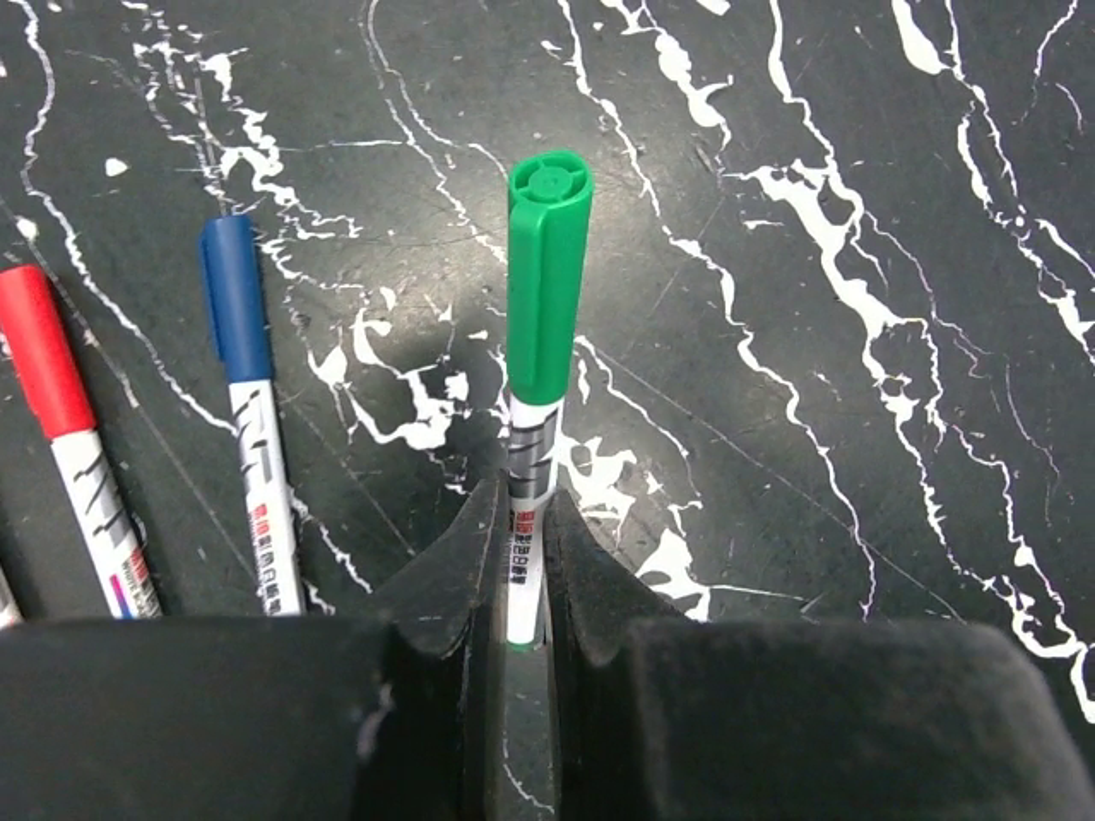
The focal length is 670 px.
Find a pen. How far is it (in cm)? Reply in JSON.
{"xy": [47, 372], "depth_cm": 16.3}
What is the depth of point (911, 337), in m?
0.205
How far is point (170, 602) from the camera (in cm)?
18.2
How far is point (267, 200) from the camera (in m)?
0.175
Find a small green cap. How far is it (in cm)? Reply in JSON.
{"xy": [550, 183], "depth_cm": 8.9}
